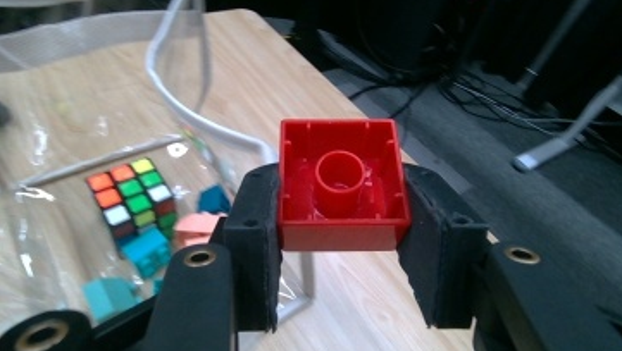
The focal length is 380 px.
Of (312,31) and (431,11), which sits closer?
(431,11)

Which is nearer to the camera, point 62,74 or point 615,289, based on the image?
point 62,74

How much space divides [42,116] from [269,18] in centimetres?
143.0

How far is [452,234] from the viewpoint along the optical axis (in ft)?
0.231

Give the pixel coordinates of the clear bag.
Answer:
[157,55]

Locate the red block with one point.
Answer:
(340, 186)

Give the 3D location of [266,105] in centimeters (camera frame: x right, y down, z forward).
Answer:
(-6.1, -9.6, 51.0)

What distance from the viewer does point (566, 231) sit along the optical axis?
140.1 centimetres

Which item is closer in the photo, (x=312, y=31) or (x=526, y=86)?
(x=312, y=31)

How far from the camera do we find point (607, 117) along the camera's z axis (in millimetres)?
1725

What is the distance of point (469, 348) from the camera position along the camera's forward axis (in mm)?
342

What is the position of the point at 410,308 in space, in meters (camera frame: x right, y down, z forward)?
(0.095, 0.126, 0.357)

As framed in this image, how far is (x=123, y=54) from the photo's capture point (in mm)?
525

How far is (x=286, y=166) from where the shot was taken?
100mm

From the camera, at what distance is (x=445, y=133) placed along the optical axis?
165.5cm

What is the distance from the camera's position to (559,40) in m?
1.843

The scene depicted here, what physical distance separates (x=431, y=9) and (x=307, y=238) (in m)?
1.680

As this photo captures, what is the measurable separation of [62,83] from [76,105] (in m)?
0.049

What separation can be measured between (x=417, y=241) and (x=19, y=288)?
0.346m
